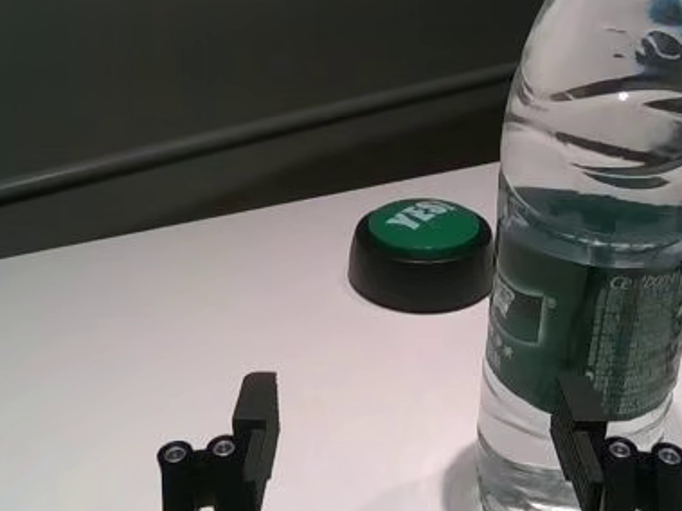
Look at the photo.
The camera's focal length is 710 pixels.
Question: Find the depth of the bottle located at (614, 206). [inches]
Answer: 7.0 in.

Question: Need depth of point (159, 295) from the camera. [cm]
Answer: 43.0 cm.

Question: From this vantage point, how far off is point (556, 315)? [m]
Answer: 0.198 m.

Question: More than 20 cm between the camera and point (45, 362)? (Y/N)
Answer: Y.

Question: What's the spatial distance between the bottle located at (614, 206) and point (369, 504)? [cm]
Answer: 15.4 cm.

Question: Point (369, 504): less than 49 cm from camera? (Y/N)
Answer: Y.

